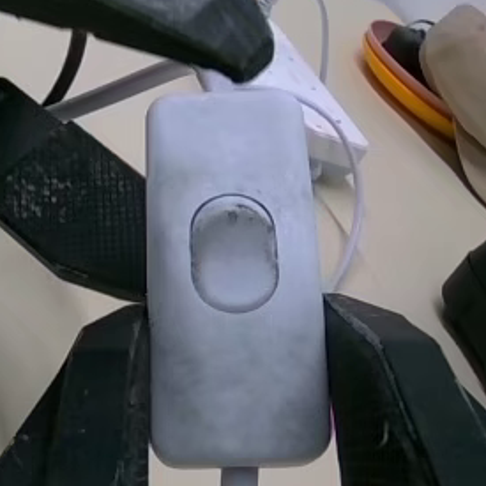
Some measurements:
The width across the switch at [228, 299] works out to 0.012 meters.
